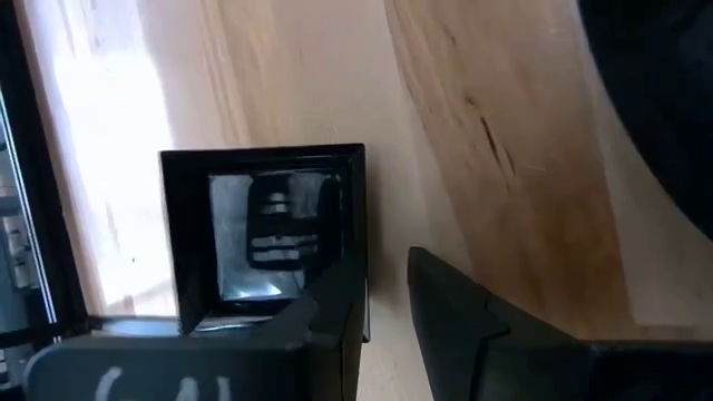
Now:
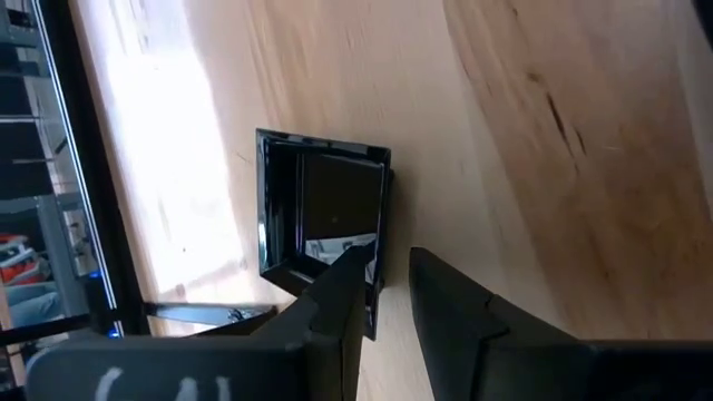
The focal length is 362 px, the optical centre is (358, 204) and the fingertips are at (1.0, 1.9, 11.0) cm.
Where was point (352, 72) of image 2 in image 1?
[304, 85]
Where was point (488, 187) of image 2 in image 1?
[430, 204]
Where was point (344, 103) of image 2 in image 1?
[297, 114]
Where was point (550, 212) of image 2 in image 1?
[485, 226]
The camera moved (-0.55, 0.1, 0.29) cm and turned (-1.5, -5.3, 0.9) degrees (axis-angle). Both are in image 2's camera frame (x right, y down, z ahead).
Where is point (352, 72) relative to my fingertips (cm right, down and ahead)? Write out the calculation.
Match in image 1: (304, 85)
Lens distortion: small
Corrected for the turn = (304, 85) rotated by (1.5, 5.3, -0.9) degrees = (336, 76)
Parallax in x = 336 - 352 = -16 px
Pixels from centre = 336 - 358 = -22 px
Depth = (focal length * move right - pixels from centre * move ahead) / parallax = (362 * (-0.55) - (-22) * 0.29) / (-16) = (-199.1 - (-6.38)) / (-16) = -192.72 / (-16) = 12.0 cm
Right of the camera = (x - centre x) * depth / focal length = (352 - 358) * 12.0 / 362 = -0.2 cm
Down from the camera = (y - centre y) * depth / focal length = (72 - 204) * 12.0 / 362 = -4.4 cm
From the fingertips = (right, down, depth) - fingertips = (-0.2, -4.4, 12.0) - (1.0, 1.9, 11.0) = (-1.2, -6.3, 1.0) cm
Between the fingers? no
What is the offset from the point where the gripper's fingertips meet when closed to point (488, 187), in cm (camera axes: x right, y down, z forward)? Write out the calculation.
Match in image 1: (430, 204)
Lens distortion: small
Corrected for the turn = (430, 204) rotated by (1.5, 5.3, -0.9) degrees = (466, 193)
Parallax in x = 466 - 488 = -22 px
Pixels from centre = 466 - 358 = 108 px
Depth = (focal length * move right - pixels from centre * move ahead) / parallax = (362 * (-0.55) - 108 * 0.29) / (-22) = (-199.1 - 31.32) / (-22) = -230.42 / (-22) = 10.5 cm
Right of the camera = (x - centre x) * depth / focal length = (488 - 358) * 10.5 / 362 = 3.8 cm
Down from the camera = (y - centre y) * depth / focal length = (187 - 204) * 10.5 / 362 = -0.5 cm
From the fingertips = (right, down, depth) - fingertips = (3.8, -0.5, 10.5) - (1.0, 1.9, 11.0) = (2.8, -2.4, -0.5) cm
Between the fingers? no
